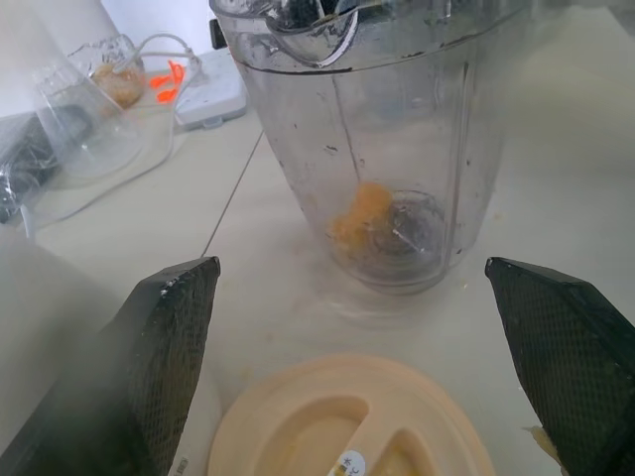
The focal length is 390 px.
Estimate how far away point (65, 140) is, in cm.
43.4
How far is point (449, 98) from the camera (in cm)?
13.3
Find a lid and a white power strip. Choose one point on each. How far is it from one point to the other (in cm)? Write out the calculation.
Lid: at (338, 416), depth: about 18.8 cm
White power strip: at (214, 99), depth: about 45.5 cm
Offset in the image plane: about 28.1 cm
Depth offset = 45.5 - 18.8 = 26.7 cm
Total distance = sqrt(offset in the image plane^2 + depth offset^2) = sqrt(28.1^2 + 26.7^2) = 38.8 cm
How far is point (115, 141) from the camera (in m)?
0.483
